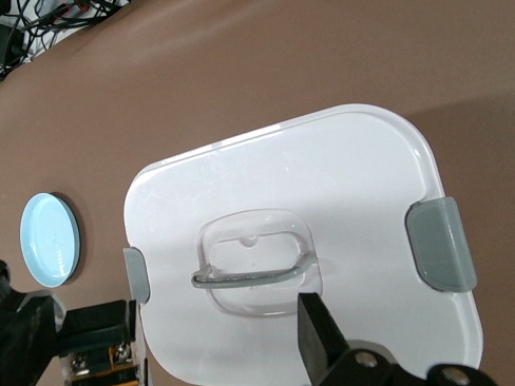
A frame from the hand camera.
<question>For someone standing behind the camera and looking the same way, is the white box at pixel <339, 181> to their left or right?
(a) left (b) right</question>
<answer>(b) right</answer>
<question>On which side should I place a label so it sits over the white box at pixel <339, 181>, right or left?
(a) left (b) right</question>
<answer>(b) right</answer>
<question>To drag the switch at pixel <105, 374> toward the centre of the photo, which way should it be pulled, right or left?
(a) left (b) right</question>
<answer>(b) right</answer>
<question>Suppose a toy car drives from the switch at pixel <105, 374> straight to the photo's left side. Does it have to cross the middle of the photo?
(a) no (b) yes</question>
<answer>(a) no</answer>
